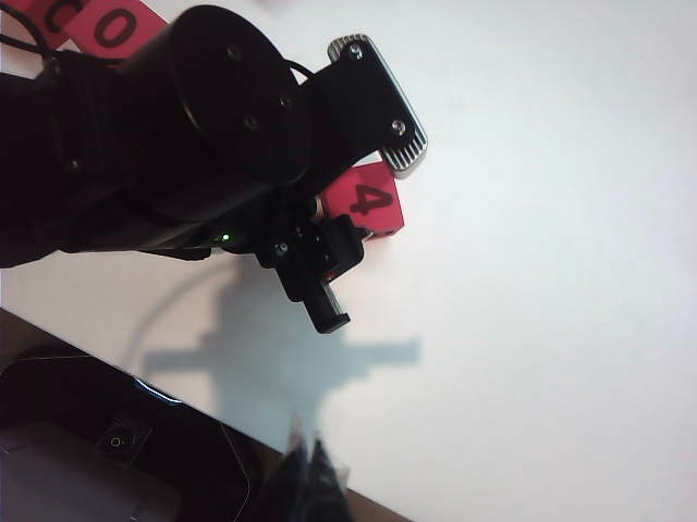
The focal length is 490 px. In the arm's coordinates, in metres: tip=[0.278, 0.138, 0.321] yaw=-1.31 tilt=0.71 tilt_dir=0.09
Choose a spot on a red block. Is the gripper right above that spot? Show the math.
Red block: at (364, 195)
Spot straight below the gripper: (293, 362)
Gap right in the picture ≈ 0.044 m
Gap up in the picture ≈ 0.119 m
Picture right, in the arm's axes = (cos(yaw), sin(yaw)) = (cos(-1.31), sin(-1.31)) = (0.258, -0.966)
Picture up, in the arm's axes = (-sin(yaw), cos(yaw)) = (0.966, 0.258)
Move = gap right × picture right + gap up × picture up = 0.044 × (0.258, -0.966) + 0.119 × (0.966, 0.258) = (0.126, -0.012) m
New position = tip + move = (0.278, 0.138) + (0.126, -0.012) = (0.404, 0.126) m
Distance to move = √(0.126² + (-0.012)²) = 0.127 m
Lined up (within 0.02 m)? 0.127 ≥ 0.02, so no
